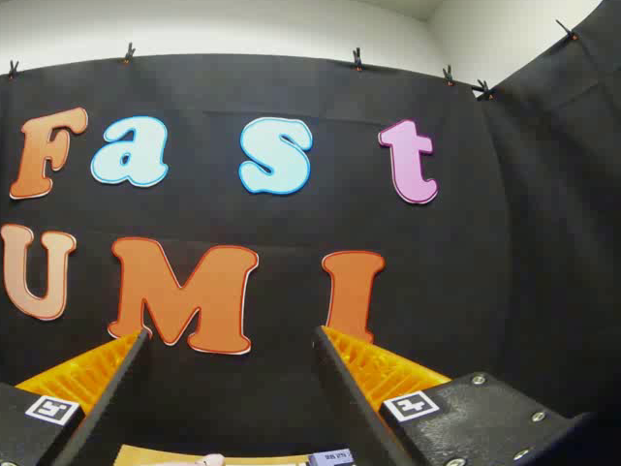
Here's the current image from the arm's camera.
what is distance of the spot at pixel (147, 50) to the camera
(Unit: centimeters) Estimated at 96.6 centimeters.
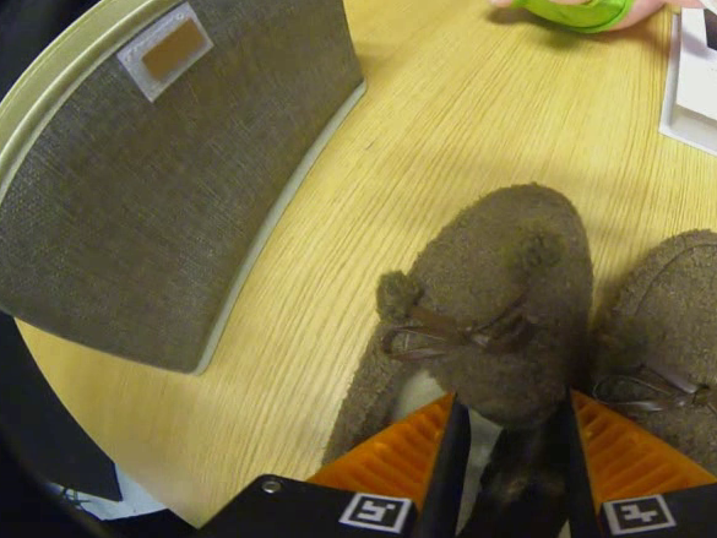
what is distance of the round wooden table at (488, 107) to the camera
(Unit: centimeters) Estimated at 26.6 centimeters.
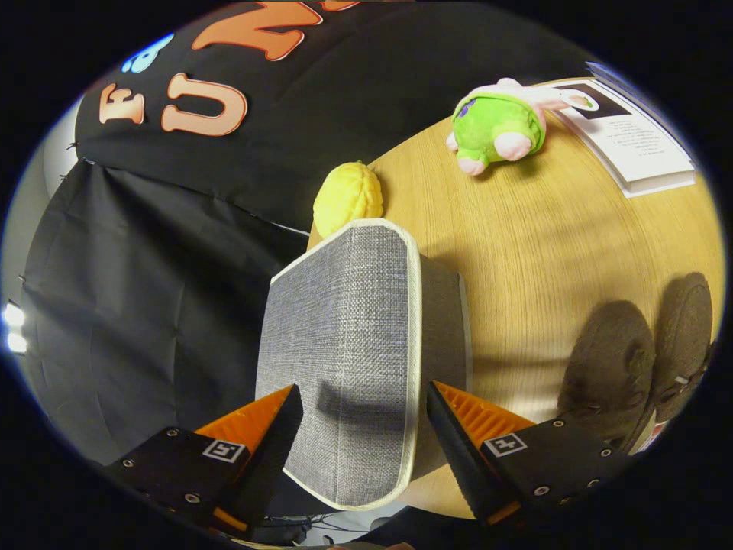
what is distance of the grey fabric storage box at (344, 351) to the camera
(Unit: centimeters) Estimated at 15.5 centimeters.
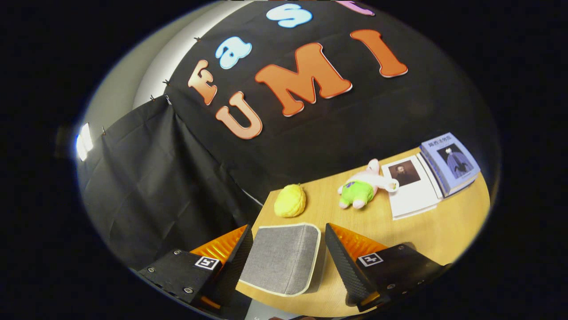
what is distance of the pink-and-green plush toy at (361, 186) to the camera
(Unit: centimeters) Estimated at 44.1 centimeters.
